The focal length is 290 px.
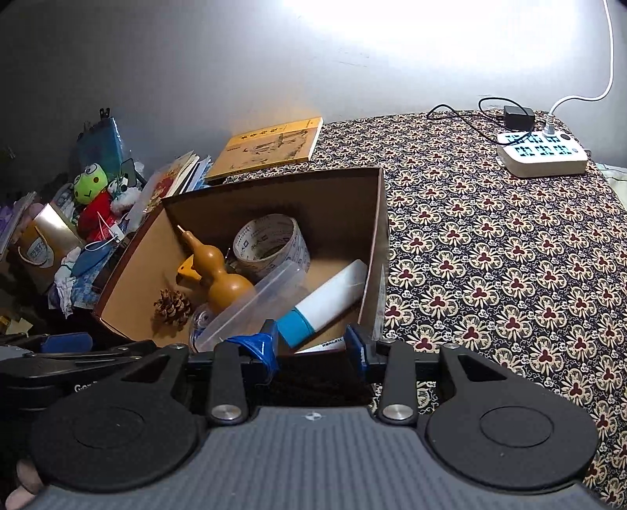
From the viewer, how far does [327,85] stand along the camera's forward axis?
1.881 ft

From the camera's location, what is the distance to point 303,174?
1.034 feet

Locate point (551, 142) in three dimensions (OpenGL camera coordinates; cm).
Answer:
(40.1, 19.1, -34.3)

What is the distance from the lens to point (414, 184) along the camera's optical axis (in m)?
0.42

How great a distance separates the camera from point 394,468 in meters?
0.04

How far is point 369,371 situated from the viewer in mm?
90

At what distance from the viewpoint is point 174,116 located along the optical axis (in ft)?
2.21

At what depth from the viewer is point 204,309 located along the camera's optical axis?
1.170 ft

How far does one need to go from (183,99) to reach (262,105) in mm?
223

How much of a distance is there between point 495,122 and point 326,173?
0.44 m

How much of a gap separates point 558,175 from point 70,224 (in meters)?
1.17

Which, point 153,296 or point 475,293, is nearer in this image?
point 475,293

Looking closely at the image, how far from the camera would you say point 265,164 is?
56.4cm

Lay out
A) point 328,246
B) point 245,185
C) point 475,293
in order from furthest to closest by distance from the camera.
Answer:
point 328,246, point 245,185, point 475,293

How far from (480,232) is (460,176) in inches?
4.74

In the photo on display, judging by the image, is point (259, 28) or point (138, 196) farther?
point (138, 196)

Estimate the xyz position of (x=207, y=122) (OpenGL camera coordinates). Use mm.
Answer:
(-286, 355, -683)

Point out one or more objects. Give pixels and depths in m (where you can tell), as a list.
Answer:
- blue cap [296,328]: 0.292 m
- yellow book [270,149]: 0.598 m
- brown cardboard box [376,220]: 0.236 m
- clear plastic case [255,310]
- white power strip [543,155]: 0.334 m
- tape roll [270,245]
